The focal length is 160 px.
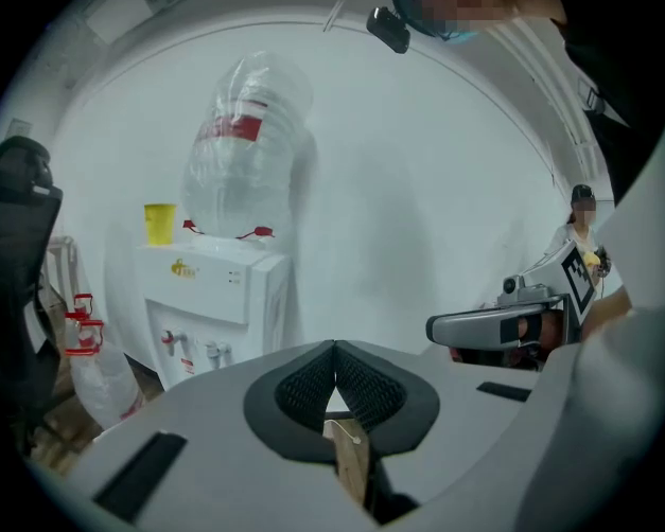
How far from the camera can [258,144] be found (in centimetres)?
25.1

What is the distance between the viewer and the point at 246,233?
31.3 cm

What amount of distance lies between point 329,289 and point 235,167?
44.0cm

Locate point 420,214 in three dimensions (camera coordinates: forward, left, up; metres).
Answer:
(0.546, -0.335, 0.195)

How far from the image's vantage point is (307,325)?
1.835 ft

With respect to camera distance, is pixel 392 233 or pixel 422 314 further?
pixel 422 314

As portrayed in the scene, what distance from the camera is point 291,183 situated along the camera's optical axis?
1.581 ft

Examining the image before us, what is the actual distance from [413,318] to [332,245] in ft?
1.477

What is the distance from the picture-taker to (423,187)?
532 mm

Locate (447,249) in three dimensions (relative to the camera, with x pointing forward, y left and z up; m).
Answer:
(0.582, -0.477, 0.067)

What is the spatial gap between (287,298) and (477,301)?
3.002 ft

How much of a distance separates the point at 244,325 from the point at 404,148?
74.7cm

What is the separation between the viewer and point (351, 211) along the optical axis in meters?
0.518

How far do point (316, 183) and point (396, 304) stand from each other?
20.80 inches

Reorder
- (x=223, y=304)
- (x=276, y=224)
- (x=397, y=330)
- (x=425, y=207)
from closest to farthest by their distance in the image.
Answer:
1. (x=223, y=304)
2. (x=276, y=224)
3. (x=425, y=207)
4. (x=397, y=330)

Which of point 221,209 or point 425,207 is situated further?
point 425,207

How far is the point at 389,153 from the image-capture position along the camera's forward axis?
1.638 ft

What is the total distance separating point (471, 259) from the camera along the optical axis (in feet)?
1.990

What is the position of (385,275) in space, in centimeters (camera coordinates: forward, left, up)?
(56.4, -19.3, -3.3)

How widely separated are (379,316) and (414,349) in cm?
27.3

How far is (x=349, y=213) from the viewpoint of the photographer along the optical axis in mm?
518

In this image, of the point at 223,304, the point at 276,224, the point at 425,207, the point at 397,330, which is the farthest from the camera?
the point at 397,330

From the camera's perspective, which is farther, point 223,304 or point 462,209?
point 462,209
